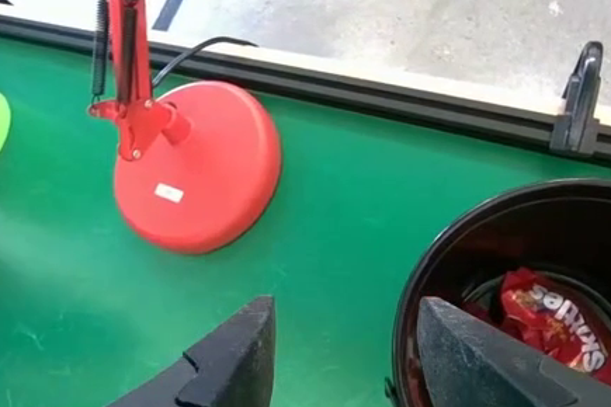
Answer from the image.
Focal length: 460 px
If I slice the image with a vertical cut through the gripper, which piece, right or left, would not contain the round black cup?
left
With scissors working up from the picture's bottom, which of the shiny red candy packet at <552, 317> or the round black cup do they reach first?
the shiny red candy packet
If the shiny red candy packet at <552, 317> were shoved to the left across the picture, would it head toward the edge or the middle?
the middle
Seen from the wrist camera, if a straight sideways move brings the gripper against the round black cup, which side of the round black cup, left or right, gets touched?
left
